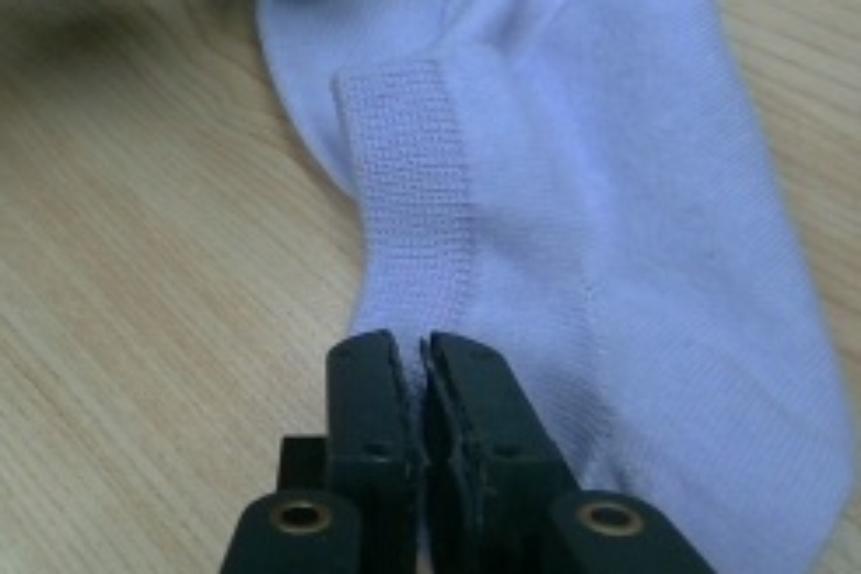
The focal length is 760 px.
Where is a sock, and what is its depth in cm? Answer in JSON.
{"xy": [509, 89], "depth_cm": 10.8}
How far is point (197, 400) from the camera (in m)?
0.123
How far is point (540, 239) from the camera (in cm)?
9.8
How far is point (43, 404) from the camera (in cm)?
12.7
